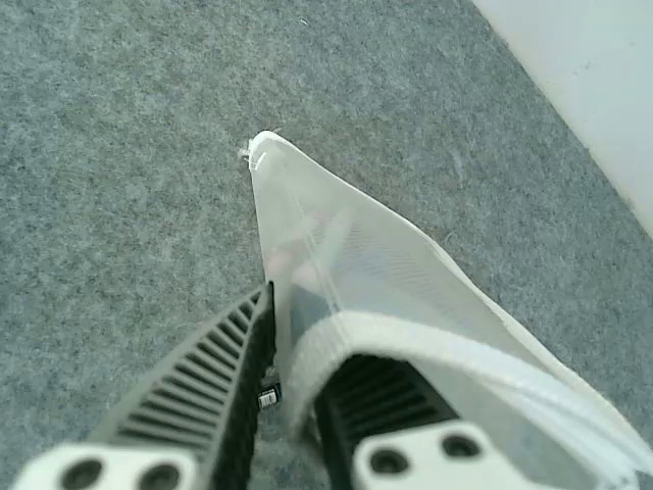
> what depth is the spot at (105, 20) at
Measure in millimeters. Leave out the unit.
254
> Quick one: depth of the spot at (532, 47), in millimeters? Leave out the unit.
372
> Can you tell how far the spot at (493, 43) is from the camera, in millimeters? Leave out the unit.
370
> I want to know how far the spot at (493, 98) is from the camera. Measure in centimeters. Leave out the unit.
36
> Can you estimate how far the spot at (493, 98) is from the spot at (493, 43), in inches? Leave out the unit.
2
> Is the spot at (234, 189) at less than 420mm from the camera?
Yes
